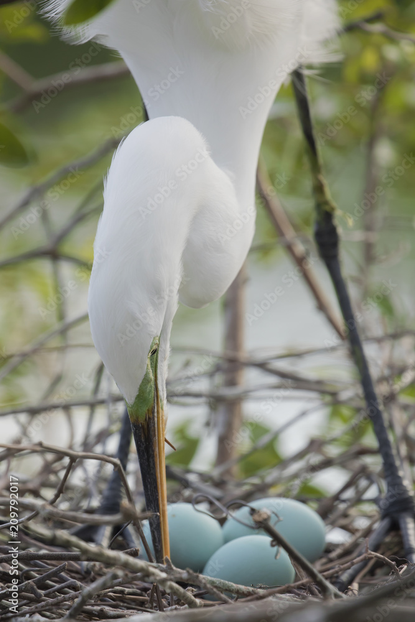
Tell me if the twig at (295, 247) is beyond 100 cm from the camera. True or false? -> false
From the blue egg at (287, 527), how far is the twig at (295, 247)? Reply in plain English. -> The actual distance between the blue egg at (287, 527) and the twig at (295, 247) is close to 26 cm.
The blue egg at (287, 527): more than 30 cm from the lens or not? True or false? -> true
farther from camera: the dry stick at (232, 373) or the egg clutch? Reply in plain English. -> When the dry stick at (232, 373) and the egg clutch are compared by camera distance, the farther is the dry stick.
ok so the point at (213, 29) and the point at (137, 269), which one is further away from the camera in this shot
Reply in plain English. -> Of the point at (213, 29) and the point at (137, 269), the more distant from the viewpoint is the point at (213, 29).
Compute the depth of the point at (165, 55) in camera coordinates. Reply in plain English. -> The photo places the point at (165, 55) at a depth of 55 cm.
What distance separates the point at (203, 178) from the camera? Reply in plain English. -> The point at (203, 178) lies at roughly 49 cm from the camera.
